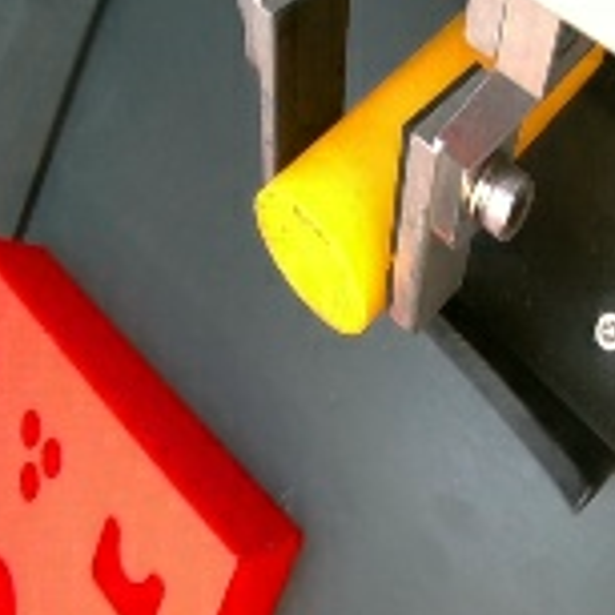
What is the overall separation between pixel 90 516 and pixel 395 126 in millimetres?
210

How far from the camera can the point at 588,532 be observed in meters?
0.222

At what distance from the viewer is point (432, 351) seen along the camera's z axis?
25.8 cm

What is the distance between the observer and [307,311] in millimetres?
292

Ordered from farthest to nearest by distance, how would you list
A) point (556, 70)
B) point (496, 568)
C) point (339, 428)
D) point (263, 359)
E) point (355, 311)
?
1. point (263, 359)
2. point (339, 428)
3. point (496, 568)
4. point (355, 311)
5. point (556, 70)

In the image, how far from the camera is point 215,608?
0.248 m

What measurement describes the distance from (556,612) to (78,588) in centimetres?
21.1

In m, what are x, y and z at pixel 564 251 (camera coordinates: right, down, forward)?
(0.093, -0.015, 0.226)

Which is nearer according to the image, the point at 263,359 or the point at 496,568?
the point at 496,568

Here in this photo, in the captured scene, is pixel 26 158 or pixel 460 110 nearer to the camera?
pixel 460 110

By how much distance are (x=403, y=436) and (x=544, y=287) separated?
74 mm

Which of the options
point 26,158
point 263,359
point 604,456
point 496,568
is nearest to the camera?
point 604,456

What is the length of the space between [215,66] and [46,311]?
130mm

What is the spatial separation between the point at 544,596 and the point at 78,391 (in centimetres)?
21.5

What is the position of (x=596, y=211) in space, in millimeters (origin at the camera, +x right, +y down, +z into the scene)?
(102, -25, 221)

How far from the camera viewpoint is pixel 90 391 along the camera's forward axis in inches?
11.58

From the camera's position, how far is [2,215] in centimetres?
40.0

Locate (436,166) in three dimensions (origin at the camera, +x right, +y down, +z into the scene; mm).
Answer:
(23, -19, 114)

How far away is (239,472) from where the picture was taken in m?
0.300

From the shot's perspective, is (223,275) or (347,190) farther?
(223,275)

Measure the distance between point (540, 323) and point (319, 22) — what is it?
0.419ft

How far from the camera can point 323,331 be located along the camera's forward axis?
0.940 feet

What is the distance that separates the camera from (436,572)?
252mm
